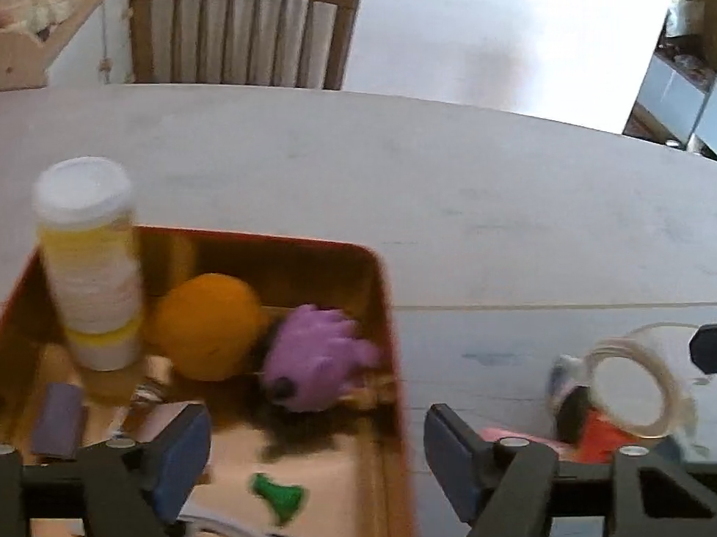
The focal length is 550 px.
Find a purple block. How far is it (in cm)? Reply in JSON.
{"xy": [60, 419], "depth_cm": 23.5}
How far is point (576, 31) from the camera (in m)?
1.144
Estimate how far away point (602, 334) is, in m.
0.351
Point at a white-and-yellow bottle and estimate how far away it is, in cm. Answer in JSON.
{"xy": [90, 273], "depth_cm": 22.6}
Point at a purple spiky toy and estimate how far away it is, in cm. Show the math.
Pixel: (316, 356)
Opposite edges: (271, 400), (352, 320)
Size in pixels = √((352 - 271)² + (400 - 320)²) = 114 px
Physical size ≈ 5.4 cm
Distance = focal length · physical size / size in pixels = 550 · 5.4 / 114 = 26.1 cm
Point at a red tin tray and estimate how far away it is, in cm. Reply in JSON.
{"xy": [382, 326], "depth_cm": 26.0}
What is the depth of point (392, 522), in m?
0.209
